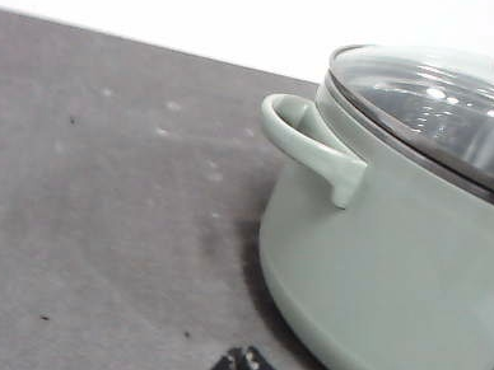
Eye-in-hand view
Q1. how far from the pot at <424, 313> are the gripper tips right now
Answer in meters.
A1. I'd put it at 0.144 meters.

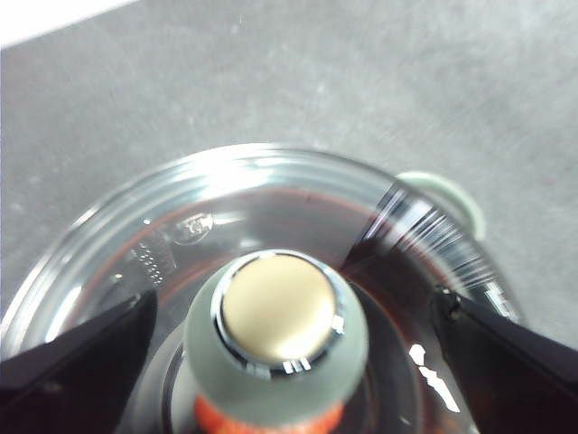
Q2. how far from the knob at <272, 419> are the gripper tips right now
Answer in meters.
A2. I'd put it at 0.045 meters.

